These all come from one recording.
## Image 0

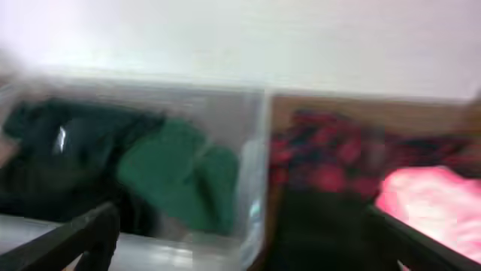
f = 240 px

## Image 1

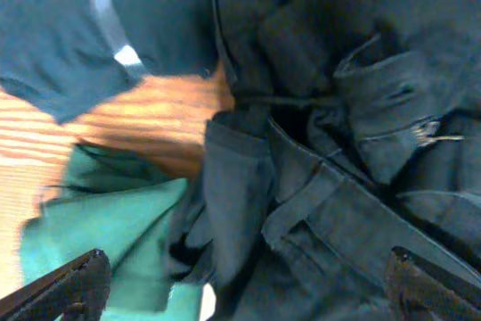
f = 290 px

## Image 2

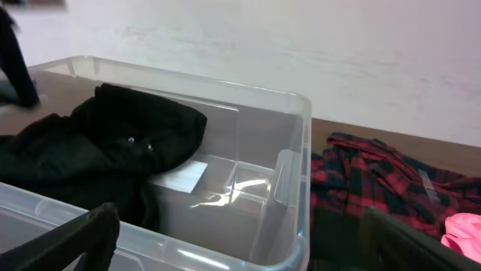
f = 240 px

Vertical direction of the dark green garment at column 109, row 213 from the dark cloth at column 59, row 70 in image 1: down
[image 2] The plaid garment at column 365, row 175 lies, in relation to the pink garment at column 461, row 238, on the left side of it in the image.
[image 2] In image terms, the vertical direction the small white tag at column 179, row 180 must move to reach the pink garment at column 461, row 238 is down.
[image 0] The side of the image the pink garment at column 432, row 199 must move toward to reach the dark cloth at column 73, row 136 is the left.
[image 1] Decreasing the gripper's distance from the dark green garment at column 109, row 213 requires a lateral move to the left.
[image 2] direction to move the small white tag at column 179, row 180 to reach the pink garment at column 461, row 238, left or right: right
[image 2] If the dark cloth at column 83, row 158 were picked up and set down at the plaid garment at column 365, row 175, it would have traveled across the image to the right.
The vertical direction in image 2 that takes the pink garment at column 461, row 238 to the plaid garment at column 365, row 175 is up.
